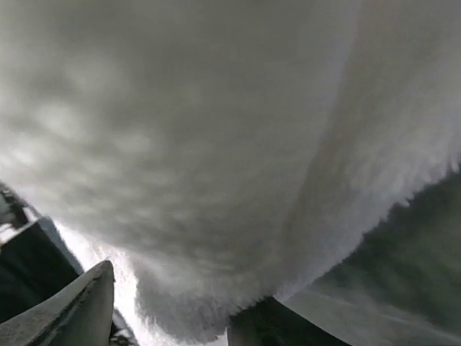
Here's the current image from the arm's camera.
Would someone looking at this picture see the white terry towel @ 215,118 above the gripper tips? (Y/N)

Y

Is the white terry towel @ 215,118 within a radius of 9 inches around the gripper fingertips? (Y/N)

Y

